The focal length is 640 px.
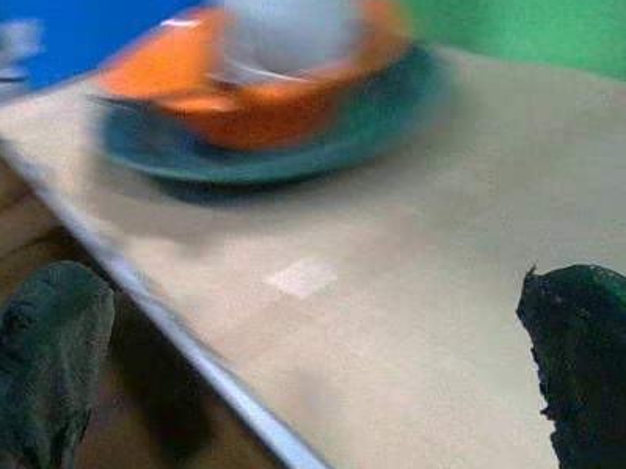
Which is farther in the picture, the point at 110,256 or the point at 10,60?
the point at 10,60

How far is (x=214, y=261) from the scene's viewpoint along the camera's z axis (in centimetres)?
31.4

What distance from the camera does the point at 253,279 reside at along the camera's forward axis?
0.298 m

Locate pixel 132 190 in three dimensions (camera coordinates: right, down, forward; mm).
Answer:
(-111, -27, 384)

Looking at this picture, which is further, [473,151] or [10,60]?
[10,60]

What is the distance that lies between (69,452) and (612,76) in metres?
0.438

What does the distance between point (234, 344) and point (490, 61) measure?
32.1 cm

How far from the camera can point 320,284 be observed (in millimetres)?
290

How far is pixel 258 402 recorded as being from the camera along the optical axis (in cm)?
23.8

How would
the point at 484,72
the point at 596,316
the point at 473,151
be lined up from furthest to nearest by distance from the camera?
the point at 484,72 → the point at 473,151 → the point at 596,316

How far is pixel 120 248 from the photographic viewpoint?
33.4 centimetres

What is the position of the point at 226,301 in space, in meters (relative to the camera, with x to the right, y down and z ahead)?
(-0.040, 0.031, 0.287)

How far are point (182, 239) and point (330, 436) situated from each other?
152 millimetres

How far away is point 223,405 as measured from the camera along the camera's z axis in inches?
9.78

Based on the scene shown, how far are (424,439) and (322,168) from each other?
19.6 cm

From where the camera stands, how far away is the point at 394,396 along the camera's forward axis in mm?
232

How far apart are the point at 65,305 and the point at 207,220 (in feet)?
0.864

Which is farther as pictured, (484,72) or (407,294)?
(484,72)

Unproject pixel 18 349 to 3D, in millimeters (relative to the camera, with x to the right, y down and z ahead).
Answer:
(-34, 13, 71)

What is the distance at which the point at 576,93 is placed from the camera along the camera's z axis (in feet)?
1.377

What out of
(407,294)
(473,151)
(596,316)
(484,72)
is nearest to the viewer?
(596,316)

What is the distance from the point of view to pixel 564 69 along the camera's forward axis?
1.475ft

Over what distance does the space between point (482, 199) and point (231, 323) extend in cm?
14.6
